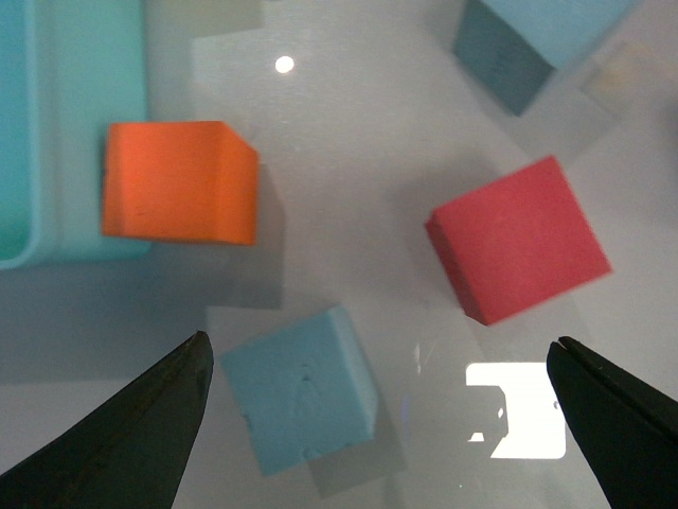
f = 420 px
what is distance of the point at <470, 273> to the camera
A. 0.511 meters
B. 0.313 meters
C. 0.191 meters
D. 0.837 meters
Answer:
C.
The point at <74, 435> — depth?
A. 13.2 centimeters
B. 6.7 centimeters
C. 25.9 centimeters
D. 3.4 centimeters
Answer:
B.
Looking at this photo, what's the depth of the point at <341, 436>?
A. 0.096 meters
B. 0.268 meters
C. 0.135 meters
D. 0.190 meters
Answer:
D.
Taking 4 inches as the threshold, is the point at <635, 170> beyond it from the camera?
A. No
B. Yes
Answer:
B.
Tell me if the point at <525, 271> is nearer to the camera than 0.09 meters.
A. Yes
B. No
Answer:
B.
